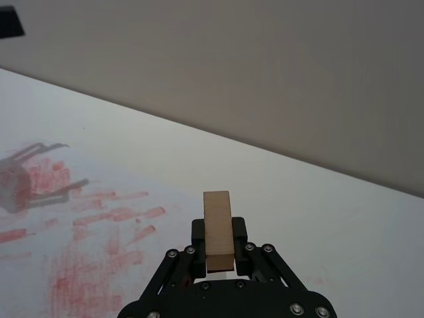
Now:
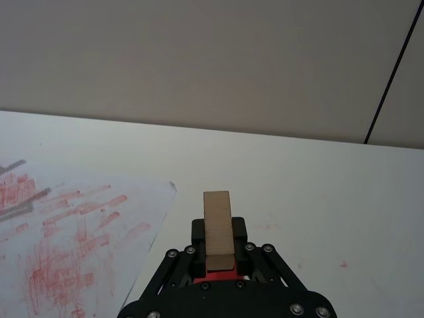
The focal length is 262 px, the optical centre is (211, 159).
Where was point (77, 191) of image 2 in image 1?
[113, 193]
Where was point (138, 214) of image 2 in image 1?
[174, 234]
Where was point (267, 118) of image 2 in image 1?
[323, 150]
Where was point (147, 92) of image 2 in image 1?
[199, 97]
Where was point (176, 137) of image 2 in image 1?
[221, 151]
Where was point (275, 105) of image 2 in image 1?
[337, 139]
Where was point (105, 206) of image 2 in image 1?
[140, 216]
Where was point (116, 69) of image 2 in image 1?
[172, 68]
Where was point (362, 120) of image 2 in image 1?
out of view
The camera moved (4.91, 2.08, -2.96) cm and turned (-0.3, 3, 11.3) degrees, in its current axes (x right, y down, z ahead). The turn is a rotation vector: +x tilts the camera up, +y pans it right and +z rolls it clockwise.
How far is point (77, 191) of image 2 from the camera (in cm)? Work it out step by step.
In image 1: (113, 193)
Lens distortion: small
Without the rotation = (113, 193) rotated by (0.3, -3, -11.3) degrees = (106, 213)
Disparity in x = 106 - 77 = 29 px
Pixels from centre = 106 - 211 = -105 px
Depth = (focal length * move right - pixels from centre * move ahead) / disparity = (262 * 4.91 - (-105) * (-2.96)) / 29 = (1286.42 - 310.8) / 29 = 975.62 / 29 = 33.6 cm
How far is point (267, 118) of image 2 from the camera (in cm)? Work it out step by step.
In image 1: (323, 150)
Lens distortion: small
Without the rotation = (323, 150) rotated by (0.3, -3, -11.3) degrees = (303, 129)
Disparity in x = 303 - 267 = 36 px
Pixels from centre = 303 - 211 = 92 px
Depth = (focal length * move right - pixels from centre * move ahead) / disparity = (262 * 4.91 - 92 * (-2.96)) / 36 = (1286.42 - (-272.32)) / 36 = 1558.74 / 36 = 43.3 cm
